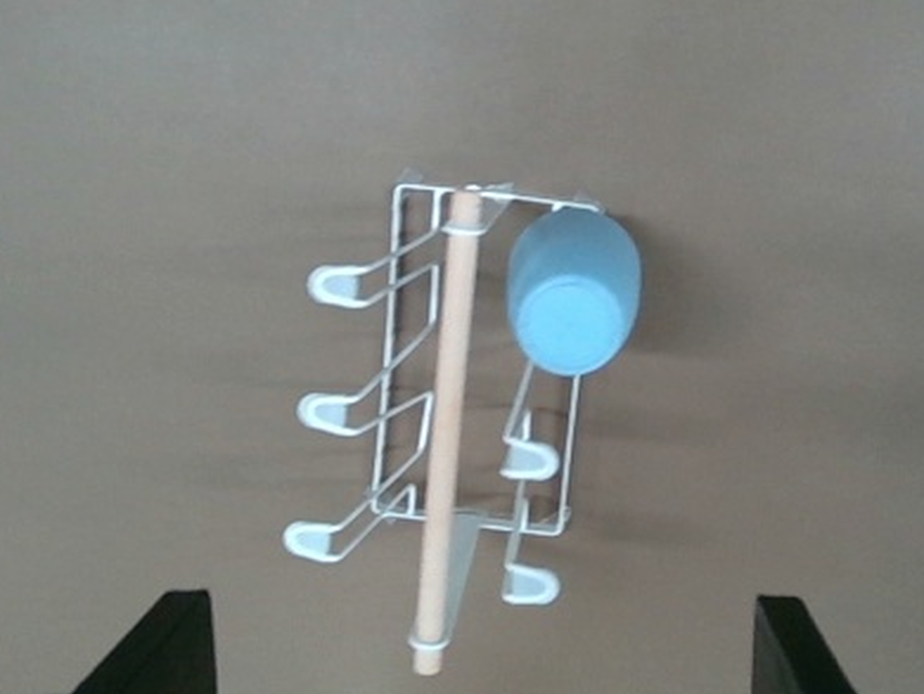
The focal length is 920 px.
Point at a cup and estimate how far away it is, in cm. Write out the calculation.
Position in the image: (574, 292)
Endpoints: (508, 291), (640, 291)
Size in pixels = 640 - 508 = 132 px
True size ≈ 6.7 cm
Distance from the camera = focal length · true size / size in pixels = 920 · 6.7 / 132 = 46.7 cm
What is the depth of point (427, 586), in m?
0.47
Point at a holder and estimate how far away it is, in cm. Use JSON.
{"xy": [396, 233], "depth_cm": 60.5}
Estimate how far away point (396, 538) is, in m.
0.65
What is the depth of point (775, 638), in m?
0.14
